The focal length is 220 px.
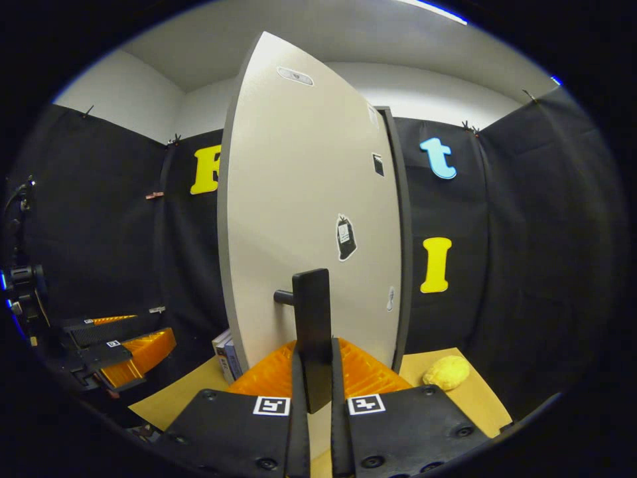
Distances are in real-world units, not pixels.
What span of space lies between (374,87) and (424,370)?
155.5 cm

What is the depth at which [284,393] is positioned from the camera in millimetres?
68

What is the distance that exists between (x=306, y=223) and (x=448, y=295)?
35.45 inches

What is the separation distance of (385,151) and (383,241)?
0.18m

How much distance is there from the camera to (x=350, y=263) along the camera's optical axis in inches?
8.27

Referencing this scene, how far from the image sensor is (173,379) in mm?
815

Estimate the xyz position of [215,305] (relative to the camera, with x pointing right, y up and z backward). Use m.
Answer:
(-0.501, -0.367, -0.895)

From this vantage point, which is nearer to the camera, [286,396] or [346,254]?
[286,396]

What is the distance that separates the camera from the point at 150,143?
2.716ft

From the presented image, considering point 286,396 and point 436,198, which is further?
point 436,198

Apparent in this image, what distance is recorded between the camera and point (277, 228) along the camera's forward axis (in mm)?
136

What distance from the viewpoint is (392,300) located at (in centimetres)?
31.3

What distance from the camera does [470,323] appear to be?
0.76 meters

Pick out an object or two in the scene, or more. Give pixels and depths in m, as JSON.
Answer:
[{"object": "dark vertical door handle", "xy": [312, 332], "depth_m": 0.114}]

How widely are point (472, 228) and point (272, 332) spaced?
96.3 centimetres

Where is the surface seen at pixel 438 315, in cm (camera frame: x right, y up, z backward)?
(54.5, -38.7, -78.5)

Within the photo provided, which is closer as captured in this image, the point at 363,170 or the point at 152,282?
the point at 363,170

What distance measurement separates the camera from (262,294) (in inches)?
4.80
